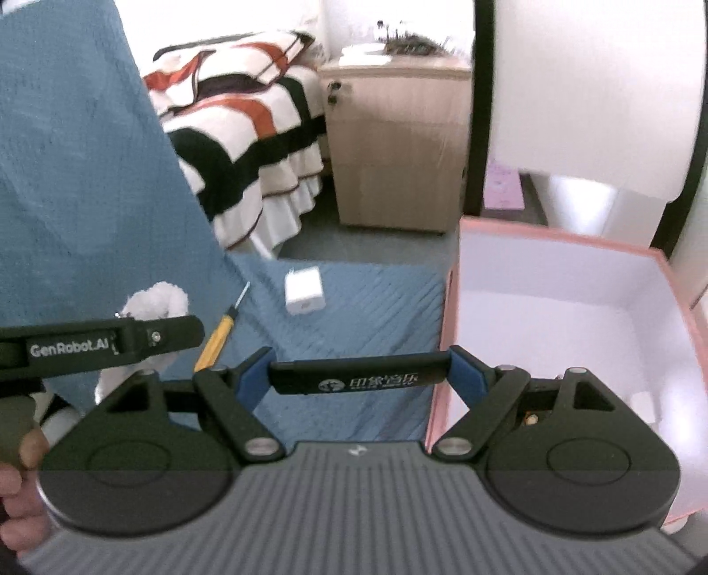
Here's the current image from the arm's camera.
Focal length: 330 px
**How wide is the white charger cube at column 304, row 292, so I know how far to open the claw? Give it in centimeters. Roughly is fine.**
5cm

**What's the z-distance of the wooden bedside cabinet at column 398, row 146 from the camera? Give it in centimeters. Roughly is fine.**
92cm

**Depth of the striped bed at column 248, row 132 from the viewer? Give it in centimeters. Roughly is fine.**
66cm

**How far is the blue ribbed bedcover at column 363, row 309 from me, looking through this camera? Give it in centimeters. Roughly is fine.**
44cm

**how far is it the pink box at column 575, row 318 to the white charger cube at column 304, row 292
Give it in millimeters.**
391mm

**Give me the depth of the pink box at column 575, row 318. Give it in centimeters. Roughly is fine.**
40cm

